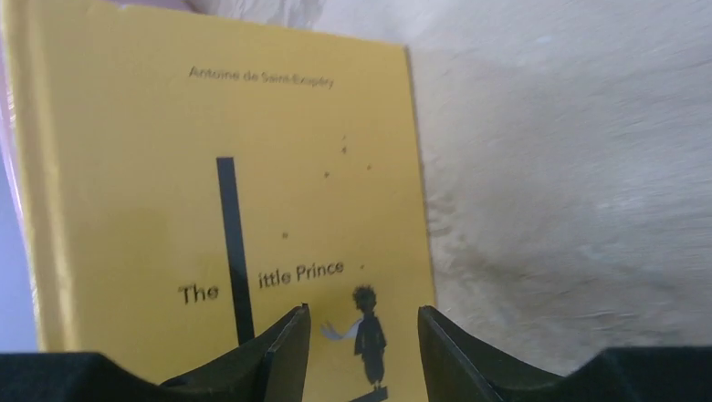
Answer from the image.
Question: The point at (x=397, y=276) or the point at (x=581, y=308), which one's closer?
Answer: the point at (x=581, y=308)

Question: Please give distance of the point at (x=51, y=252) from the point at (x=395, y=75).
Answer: 149 millimetres

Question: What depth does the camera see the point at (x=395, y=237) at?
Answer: 183 millimetres

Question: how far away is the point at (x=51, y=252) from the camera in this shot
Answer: 116 millimetres

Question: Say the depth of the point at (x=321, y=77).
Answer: 167 millimetres

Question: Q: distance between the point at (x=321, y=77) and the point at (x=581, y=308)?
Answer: 132 millimetres

